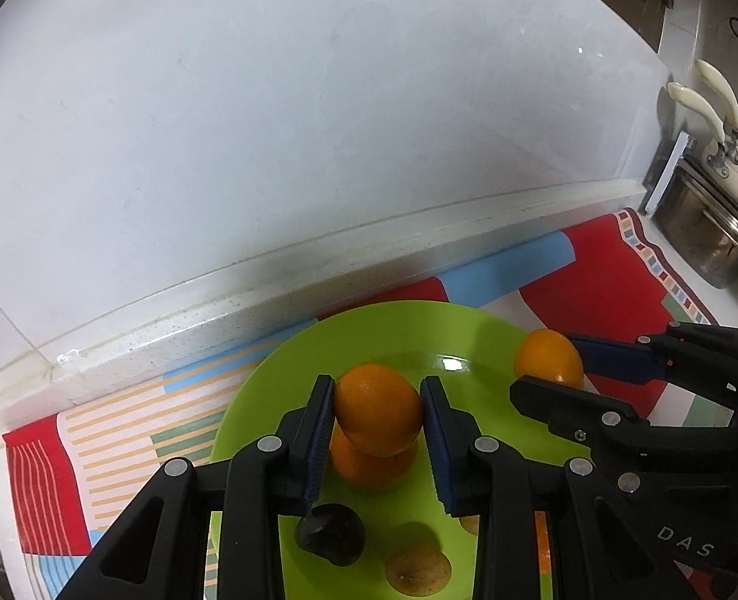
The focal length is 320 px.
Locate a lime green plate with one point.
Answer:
(382, 330)

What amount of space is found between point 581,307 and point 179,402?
0.985 feet

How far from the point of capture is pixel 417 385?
0.17 m

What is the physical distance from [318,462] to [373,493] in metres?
0.08

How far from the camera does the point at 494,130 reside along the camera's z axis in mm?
169

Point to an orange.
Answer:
[377,408]

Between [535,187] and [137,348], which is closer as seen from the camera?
[137,348]

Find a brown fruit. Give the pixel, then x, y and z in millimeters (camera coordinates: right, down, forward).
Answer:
(418, 570), at (19, 110, 95)

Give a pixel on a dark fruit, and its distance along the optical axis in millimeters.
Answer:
[330,536], 103 millimeters

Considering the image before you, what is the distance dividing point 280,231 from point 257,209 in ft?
0.07

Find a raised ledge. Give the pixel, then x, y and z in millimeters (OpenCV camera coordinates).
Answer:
[278,284], at (-51, -9, 173)

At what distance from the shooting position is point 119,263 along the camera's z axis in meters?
0.12

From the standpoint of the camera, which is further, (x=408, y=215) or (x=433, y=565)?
(x=408, y=215)

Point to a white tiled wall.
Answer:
(330, 133)

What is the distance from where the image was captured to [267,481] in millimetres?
65

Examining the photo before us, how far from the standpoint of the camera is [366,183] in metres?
0.16

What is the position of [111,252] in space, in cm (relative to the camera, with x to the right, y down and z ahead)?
(-12.3, -2.3, 11.4)

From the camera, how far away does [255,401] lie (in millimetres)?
152

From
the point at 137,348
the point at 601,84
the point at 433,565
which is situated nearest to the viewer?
the point at 433,565

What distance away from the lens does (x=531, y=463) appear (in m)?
0.07

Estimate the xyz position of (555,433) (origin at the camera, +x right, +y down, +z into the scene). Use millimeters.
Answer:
(67, 48, 94)

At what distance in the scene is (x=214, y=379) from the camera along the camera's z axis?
0.17 m

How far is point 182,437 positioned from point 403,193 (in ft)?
0.63
